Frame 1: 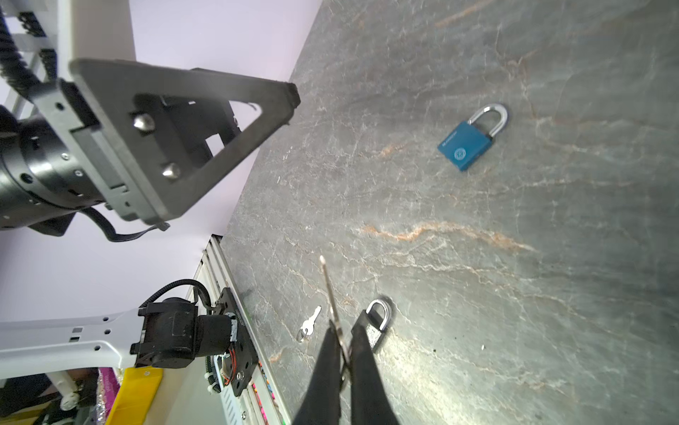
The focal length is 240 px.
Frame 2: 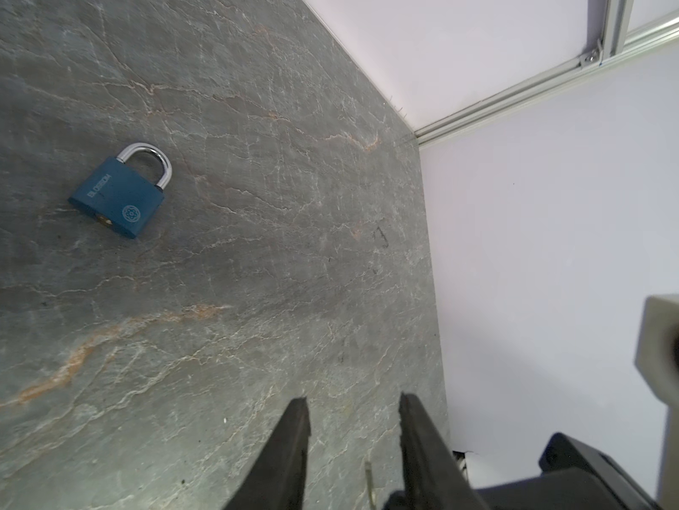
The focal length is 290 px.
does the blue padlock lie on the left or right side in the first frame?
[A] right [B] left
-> A
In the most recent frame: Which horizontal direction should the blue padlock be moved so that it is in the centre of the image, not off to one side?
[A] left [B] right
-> B
